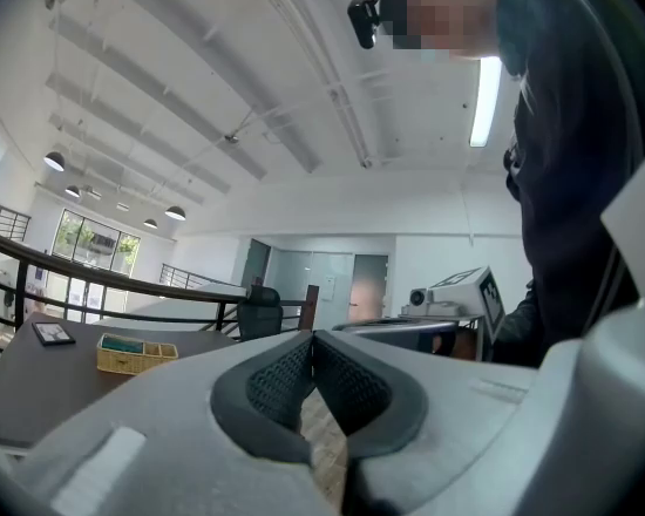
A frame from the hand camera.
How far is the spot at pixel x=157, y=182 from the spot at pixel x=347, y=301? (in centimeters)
641.0 cm
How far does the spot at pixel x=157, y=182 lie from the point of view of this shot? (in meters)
3.722 m
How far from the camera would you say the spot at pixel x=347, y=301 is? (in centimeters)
445.3 cm
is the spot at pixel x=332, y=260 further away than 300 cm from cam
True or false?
true
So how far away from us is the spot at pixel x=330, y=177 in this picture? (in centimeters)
321.9 cm
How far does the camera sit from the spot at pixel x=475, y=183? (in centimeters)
205.1 cm
